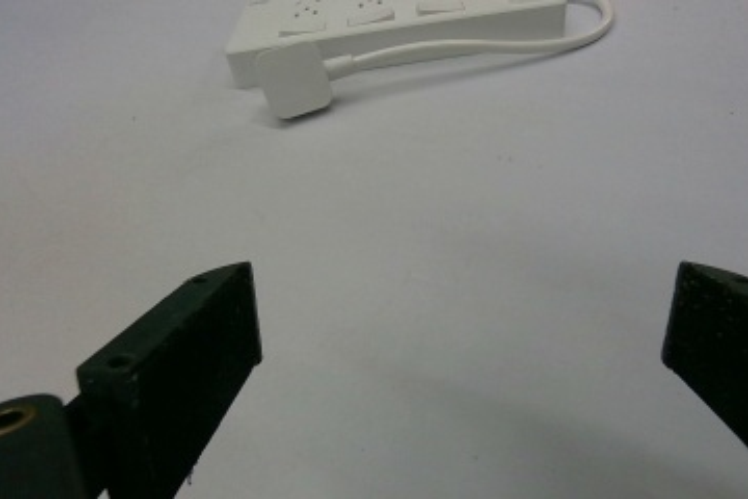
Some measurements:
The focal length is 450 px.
Side to side, the width of the plug @ x=289, y=67 is about 3.4 cm.
The estimated distance from the plug @ x=289, y=67 to the power strip @ x=350, y=25 is 6.1 cm.
Seen from the camera, the power strip @ x=350, y=25 lies at a depth of 28.1 cm.
Seen from the camera, the plug @ x=289, y=67 lies at a depth of 24.4 cm.
